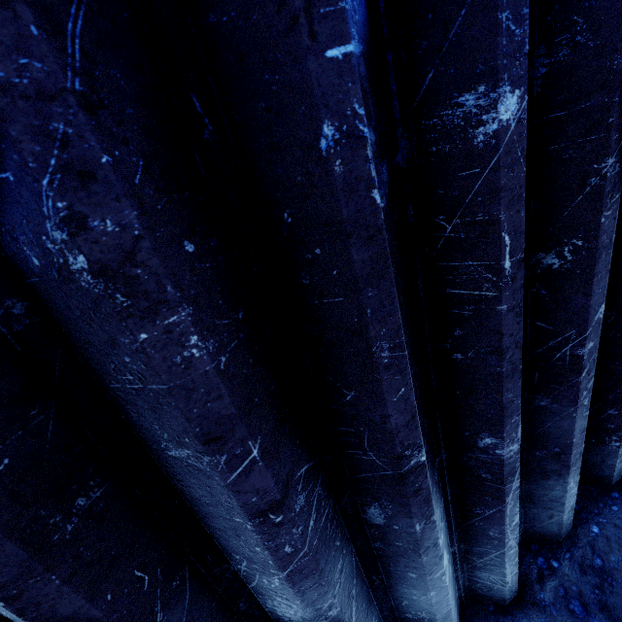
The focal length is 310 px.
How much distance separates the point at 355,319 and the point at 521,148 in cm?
66

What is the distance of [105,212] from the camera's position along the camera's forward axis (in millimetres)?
530

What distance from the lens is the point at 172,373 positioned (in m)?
0.66

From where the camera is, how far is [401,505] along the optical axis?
1.20 m

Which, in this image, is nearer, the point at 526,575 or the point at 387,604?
the point at 387,604

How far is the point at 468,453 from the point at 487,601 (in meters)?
1.42

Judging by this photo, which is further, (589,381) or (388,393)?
(589,381)

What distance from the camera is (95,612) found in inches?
30.1

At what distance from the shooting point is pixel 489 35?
0.73 m

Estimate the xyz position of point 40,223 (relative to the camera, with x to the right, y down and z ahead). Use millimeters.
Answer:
(-462, -150, 530)

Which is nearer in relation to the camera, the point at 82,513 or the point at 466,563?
the point at 82,513

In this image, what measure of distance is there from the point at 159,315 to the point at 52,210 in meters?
0.24

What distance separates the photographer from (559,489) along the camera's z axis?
5.92 ft

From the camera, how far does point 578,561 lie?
6.27 ft

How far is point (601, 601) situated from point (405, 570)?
1371 mm

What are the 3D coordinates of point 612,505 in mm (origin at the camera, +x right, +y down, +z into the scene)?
(1950, 1259, 2010)

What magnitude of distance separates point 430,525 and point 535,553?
57.2 inches

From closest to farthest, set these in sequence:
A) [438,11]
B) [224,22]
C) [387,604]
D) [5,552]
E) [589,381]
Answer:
[224,22]
[5,552]
[438,11]
[589,381]
[387,604]

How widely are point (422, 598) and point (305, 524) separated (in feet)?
3.43

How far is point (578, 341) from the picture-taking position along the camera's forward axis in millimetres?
1354

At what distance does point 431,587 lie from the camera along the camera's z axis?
4.80ft

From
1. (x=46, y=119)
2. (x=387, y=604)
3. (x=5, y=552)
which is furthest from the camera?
(x=387, y=604)

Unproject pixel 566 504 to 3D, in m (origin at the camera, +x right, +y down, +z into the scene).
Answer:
(1.52, 1.15, 1.85)
